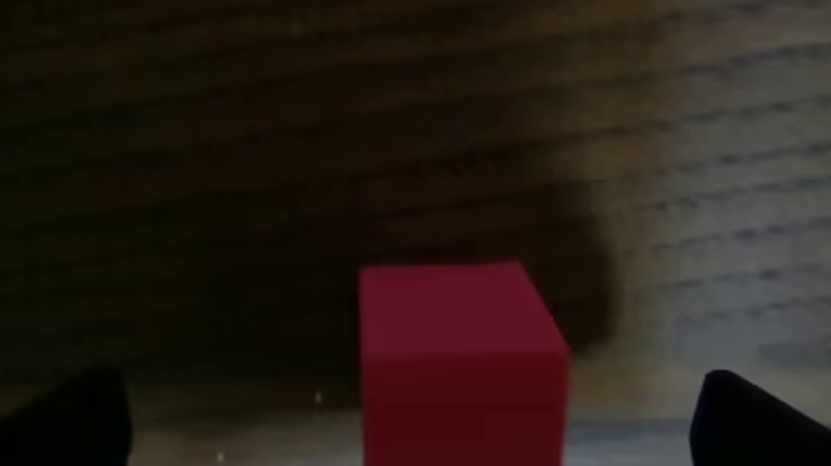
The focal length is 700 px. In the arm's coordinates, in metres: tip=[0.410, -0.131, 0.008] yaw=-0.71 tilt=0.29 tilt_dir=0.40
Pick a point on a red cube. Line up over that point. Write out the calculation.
Red cube: pixel (462, 396)
Where the gripper would land: (403, 412)
Offset right in the image ≈ 0.006 m
Offset up in the image ≈ 0.009 m
Image right, in the arm's axes = (cos(yaw), sin(yaw)) = (cos(-0.71), sin(-0.71)) = (0.758, -0.652)
Image up, in the arm's axes = (-sin(yaw), cos(yaw)) = (0.652, 0.758)
Move = offset right * image right + offset up * image up = 0.006 * (0.758, -0.652) + 0.009 * (0.652, 0.758) = (0.010, 0.003) m
Goal = tip + move = (0.410, -0.131) + (0.010, 0.003) = (0.420, -0.128) m
Distance to move = sqrt(0.010^2 + 0.003^2) = 0.010 m
Lined up before the move (within 0.02 m)? 0.010 < 0.02, so yes
